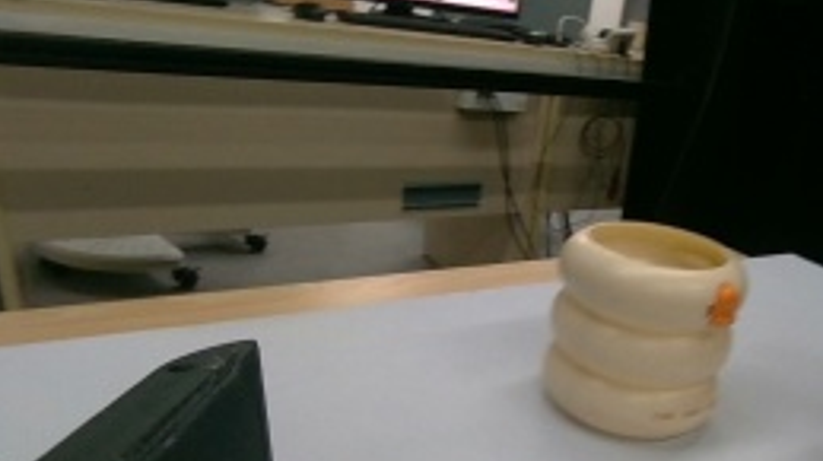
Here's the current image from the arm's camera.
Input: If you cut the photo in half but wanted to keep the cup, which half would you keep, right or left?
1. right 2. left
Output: 1. right
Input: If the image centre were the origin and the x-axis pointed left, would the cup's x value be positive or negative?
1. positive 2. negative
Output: 2. negative
